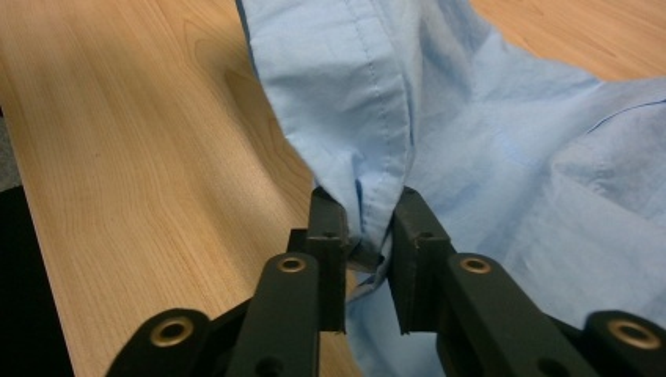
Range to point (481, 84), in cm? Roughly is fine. It's about 22 cm away.
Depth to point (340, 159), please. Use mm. Estimated at 96 mm.
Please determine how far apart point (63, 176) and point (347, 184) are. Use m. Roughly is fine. 0.17 m or so.
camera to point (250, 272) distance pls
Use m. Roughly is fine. I'd estimate 0.16 m.
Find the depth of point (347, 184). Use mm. 94 mm, roughly.
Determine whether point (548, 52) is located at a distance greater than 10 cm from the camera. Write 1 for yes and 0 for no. 1
